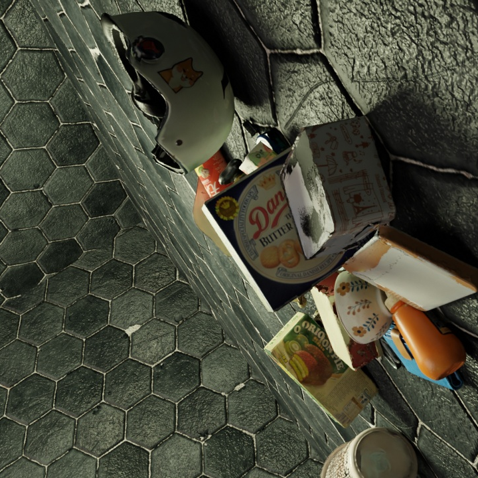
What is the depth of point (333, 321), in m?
1.029
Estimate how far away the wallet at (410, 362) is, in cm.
93.1
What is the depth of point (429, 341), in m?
0.804
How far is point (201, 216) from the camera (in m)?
1.362
